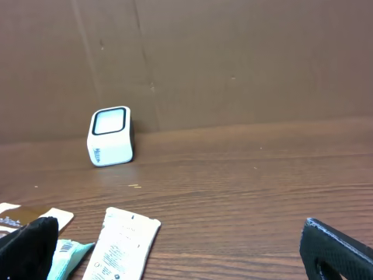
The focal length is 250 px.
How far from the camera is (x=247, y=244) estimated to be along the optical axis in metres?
0.307

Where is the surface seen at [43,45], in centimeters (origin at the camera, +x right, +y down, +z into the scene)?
(-35.0, -23.0, 59.6)

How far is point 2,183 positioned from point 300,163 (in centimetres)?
59.8

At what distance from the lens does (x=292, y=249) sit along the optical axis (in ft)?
0.957

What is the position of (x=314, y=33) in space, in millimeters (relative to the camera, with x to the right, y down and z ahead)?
(261, -217, 520)

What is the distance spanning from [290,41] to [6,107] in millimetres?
749

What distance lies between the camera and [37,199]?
44.9 centimetres

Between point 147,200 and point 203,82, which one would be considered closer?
point 147,200

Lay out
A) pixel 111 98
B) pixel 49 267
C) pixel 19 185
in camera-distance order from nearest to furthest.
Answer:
pixel 49 267
pixel 19 185
pixel 111 98

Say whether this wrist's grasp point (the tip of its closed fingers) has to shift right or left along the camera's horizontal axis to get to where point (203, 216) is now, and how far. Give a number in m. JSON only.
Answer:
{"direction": "right", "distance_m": 0.027}

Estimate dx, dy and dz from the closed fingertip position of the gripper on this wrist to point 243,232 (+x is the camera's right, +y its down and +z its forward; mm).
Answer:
(76, 83, 228)

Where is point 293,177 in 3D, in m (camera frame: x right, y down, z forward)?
(0.170, 0.060, 0.408)

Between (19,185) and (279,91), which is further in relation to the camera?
(279,91)

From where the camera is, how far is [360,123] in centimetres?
54.2

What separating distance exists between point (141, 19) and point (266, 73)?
29.9 cm

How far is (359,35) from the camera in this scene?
51.2 cm

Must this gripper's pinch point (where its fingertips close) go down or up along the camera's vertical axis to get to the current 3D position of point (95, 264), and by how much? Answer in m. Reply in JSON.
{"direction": "down", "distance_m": 0.098}

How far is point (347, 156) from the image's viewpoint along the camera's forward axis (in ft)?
1.458

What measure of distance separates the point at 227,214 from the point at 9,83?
0.663 meters

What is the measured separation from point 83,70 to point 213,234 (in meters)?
0.501

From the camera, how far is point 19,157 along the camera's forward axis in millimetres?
630

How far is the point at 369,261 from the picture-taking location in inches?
2.52

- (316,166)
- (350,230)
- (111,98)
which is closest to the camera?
(350,230)

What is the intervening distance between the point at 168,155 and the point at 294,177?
0.814 feet

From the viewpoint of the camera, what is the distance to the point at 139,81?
608 millimetres

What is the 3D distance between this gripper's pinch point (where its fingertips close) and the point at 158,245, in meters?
0.250

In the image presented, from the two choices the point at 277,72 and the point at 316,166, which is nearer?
the point at 316,166
